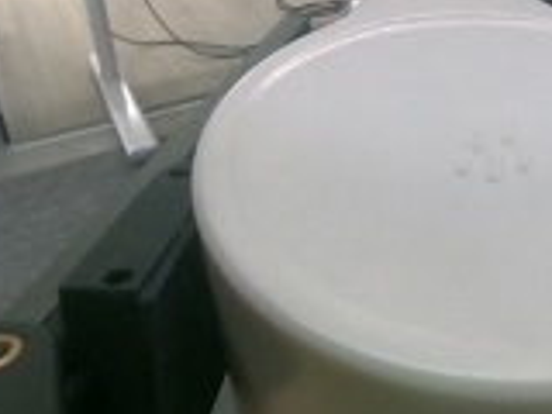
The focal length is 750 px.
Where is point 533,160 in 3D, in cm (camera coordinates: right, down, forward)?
(2.4, -0.4, 6.7)

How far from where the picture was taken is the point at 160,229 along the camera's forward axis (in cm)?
8.3

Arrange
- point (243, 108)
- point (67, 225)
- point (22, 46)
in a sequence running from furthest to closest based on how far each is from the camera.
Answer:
1. point (22, 46)
2. point (67, 225)
3. point (243, 108)

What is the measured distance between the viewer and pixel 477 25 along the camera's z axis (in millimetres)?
82

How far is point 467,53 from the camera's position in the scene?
0.08 meters

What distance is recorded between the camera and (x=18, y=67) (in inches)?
78.64

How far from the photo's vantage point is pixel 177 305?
0.258ft

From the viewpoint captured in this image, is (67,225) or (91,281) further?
(67,225)

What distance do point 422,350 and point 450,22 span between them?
0.04 m

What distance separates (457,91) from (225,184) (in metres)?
0.03

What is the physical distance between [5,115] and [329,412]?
187.7 cm

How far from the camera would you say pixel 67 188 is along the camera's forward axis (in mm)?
1608

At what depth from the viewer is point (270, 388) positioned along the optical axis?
0.07 m

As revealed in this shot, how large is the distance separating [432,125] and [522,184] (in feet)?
0.04

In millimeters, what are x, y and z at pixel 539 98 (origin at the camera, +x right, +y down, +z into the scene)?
(27, -11, 73)

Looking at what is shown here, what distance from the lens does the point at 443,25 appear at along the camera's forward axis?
0.270ft

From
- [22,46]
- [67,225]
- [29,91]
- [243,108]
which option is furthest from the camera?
[22,46]

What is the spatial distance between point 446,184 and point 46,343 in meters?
0.04

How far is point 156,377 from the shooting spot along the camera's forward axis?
0.247 ft

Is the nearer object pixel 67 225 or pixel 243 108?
pixel 243 108

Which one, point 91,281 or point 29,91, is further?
point 29,91

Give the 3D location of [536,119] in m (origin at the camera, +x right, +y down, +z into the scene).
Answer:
(0.026, -0.009, 0.071)
